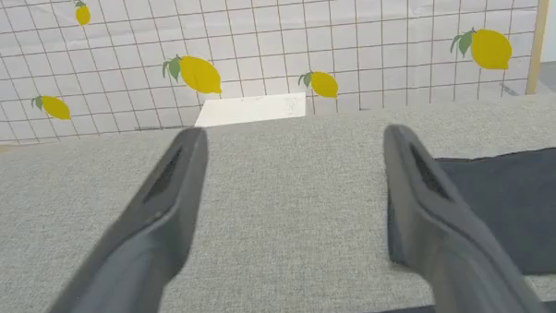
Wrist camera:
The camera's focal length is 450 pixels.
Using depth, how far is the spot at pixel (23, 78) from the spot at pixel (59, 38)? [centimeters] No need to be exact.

Approximately 14 cm.

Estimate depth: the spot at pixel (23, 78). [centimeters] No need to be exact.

I'd say 98 cm.

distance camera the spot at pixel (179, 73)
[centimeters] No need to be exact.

Estimated at 96 cm.

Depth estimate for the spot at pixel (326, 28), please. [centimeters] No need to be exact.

The spot at pixel (326, 28) sits about 89 cm away.

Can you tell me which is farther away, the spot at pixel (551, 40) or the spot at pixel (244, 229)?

The spot at pixel (551, 40) is deeper.

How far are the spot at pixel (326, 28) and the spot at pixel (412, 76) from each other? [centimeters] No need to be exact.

It comes to 21 cm.

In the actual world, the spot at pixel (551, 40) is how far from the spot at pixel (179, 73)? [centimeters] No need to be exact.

It's about 89 cm.

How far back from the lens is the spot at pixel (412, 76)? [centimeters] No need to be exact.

Its depth is about 94 cm.

